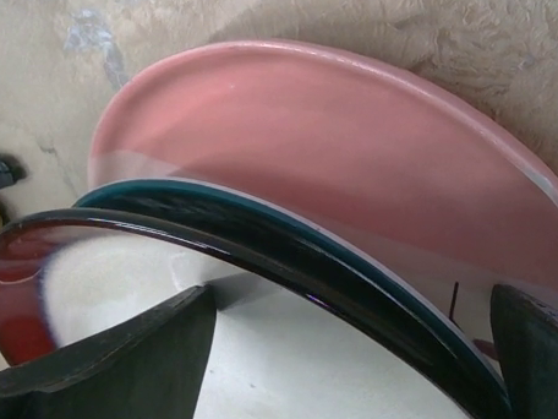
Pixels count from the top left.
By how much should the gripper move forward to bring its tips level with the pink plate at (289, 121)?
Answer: roughly 4.0 cm
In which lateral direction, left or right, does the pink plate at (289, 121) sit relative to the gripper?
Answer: left
